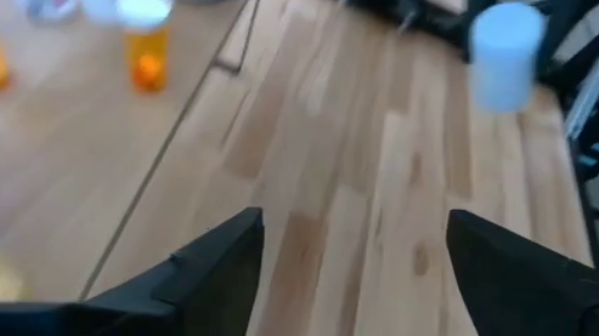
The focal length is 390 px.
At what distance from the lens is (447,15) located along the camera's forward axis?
2.111ft

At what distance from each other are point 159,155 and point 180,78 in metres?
0.061

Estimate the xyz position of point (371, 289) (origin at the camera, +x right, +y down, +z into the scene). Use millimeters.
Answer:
(73, 122, 394)

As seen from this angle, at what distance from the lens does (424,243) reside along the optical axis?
43.7 cm

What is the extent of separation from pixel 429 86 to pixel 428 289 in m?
0.309

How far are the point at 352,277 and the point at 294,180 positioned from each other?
0.119m

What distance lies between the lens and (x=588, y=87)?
61.1cm

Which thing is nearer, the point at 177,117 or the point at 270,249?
the point at 177,117

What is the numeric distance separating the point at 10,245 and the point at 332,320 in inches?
10.31

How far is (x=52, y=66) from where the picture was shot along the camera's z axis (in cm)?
25.1

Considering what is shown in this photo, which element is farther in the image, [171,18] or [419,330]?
[419,330]

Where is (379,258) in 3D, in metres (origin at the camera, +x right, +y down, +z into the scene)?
(0.085, 0.096, 0.413)

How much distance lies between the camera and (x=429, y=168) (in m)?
0.497

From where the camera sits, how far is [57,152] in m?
0.225

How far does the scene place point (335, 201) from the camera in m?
0.434

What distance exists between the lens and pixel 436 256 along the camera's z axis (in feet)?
1.423

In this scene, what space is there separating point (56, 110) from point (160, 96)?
0.191 ft

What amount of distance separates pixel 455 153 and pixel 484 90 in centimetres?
31.9

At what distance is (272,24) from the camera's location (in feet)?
1.804

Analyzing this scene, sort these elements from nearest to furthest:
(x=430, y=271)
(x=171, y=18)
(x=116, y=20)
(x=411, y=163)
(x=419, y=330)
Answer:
(x=116, y=20)
(x=171, y=18)
(x=419, y=330)
(x=430, y=271)
(x=411, y=163)

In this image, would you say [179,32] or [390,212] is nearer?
[179,32]

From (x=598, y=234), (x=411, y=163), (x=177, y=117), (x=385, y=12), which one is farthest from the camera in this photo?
(x=385, y=12)

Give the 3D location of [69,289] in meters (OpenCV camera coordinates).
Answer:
(-0.108, 0.057, 0.194)
